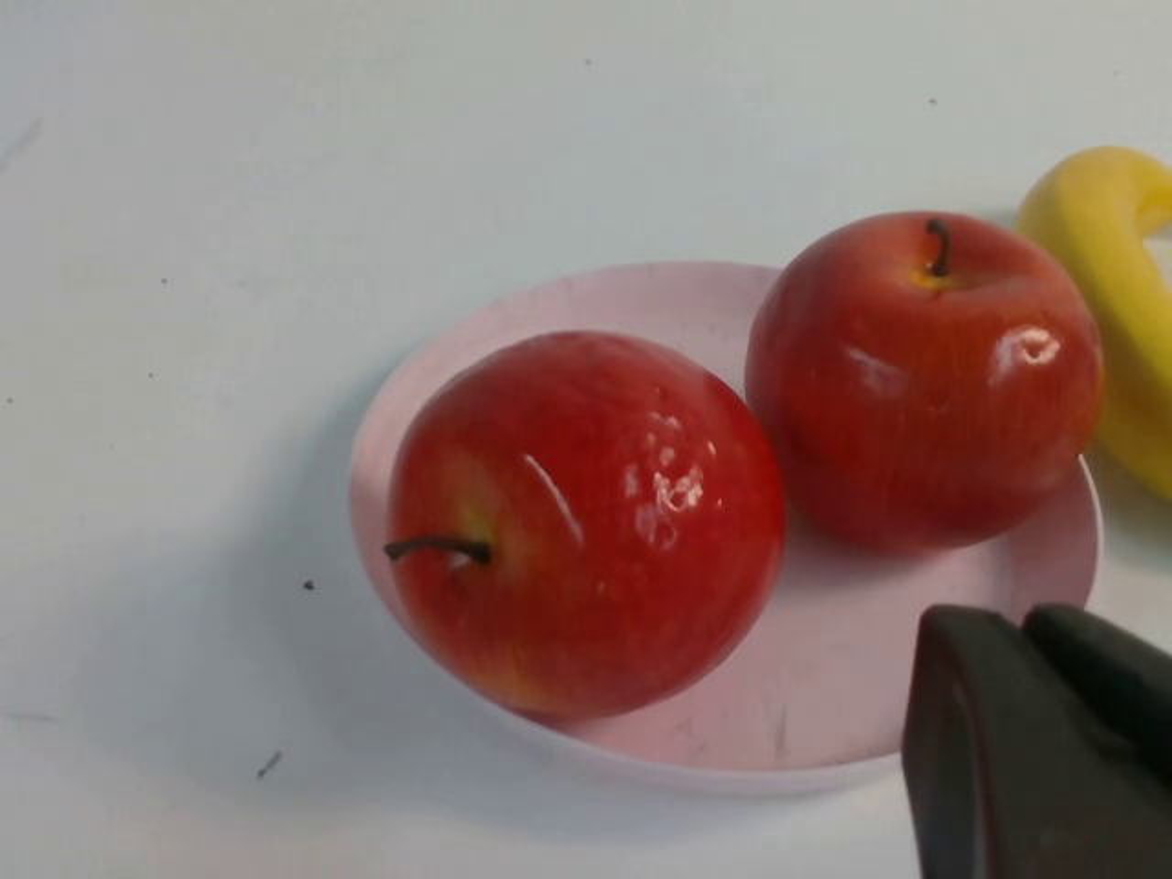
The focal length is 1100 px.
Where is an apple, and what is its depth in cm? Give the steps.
Location: (925, 358)
Opposite edges: (860, 221), (995, 533)
Apparent size = sqrt((995 - 860)^2 + (533 - 221)^2) = 340 px
True size: about 7.9 cm
Distance from the camera = focal length * true size / apparent size = 1100 * 7.9 / 340 = 25.6 cm
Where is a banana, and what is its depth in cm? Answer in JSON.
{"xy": [1092, 211], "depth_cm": 32.1}
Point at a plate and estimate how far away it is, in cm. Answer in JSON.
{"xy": [799, 713], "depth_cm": 24.8}
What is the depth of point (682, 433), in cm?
20.5
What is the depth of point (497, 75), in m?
0.488
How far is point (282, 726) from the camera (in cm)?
24.9
